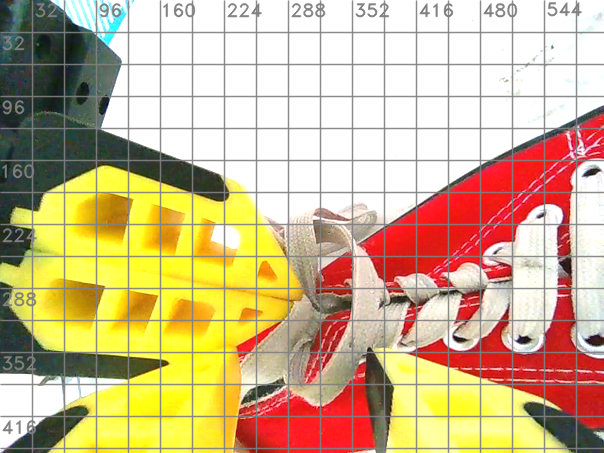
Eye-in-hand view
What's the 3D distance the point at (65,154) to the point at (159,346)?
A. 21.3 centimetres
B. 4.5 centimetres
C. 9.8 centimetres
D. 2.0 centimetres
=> B
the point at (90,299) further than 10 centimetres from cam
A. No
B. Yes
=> A
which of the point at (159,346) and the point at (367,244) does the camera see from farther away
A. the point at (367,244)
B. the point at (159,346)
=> A
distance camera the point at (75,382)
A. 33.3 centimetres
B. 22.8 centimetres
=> A
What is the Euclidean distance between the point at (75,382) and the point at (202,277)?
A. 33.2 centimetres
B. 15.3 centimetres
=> A
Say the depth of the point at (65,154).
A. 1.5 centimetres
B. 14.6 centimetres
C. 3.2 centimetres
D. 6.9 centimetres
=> D
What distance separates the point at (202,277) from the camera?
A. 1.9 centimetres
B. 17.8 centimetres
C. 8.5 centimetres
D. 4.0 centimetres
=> C
